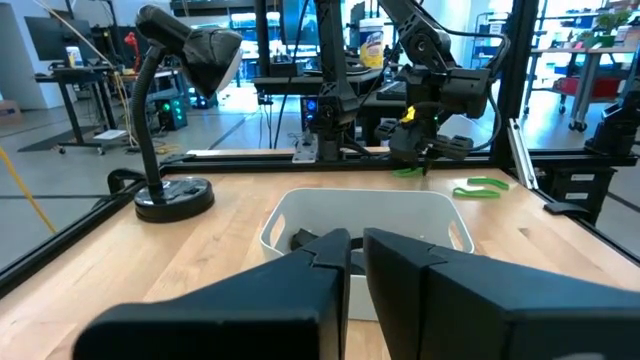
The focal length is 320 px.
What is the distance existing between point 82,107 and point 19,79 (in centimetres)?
101.8

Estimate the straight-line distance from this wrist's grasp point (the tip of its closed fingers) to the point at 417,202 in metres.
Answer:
0.317

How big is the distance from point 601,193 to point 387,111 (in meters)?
0.646

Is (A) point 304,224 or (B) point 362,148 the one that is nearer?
(A) point 304,224

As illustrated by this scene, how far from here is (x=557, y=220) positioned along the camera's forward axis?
477 millimetres

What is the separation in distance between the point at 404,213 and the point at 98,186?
10.585 ft

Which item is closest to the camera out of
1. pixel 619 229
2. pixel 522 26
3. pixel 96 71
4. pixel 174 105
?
pixel 522 26

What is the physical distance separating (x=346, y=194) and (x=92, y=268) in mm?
336

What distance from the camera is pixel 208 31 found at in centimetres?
53.9

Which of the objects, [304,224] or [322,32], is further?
[322,32]

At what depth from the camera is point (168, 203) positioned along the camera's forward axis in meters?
0.512

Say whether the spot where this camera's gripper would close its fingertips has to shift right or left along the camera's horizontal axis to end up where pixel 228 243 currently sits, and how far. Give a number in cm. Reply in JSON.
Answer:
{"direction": "left", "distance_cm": 14.2}

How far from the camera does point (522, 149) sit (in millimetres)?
622

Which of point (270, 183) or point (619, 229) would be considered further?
point (619, 229)

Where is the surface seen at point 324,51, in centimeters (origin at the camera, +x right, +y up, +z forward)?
(0.4, 25.9, 63.4)

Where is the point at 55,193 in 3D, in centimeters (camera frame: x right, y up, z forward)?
(-229.3, -8.8, 274.9)

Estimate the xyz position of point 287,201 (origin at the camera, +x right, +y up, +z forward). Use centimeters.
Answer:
(-4.3, -2.2, 39.3)

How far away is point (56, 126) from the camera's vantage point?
14.685 feet

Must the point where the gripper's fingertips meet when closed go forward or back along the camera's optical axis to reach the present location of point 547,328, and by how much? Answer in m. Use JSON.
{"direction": "back", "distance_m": 0.075}

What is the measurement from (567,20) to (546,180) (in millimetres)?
4596

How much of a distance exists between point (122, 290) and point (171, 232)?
128 millimetres

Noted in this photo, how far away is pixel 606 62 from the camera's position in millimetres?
3678

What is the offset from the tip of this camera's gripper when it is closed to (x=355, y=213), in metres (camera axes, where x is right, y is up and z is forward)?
(0.032, -0.020, 0.307)

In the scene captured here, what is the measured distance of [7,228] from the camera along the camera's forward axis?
222.5 cm

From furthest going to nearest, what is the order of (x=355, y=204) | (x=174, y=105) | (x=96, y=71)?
(x=174, y=105)
(x=96, y=71)
(x=355, y=204)

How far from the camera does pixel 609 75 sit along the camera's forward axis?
3679 mm

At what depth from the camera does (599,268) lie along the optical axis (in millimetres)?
373
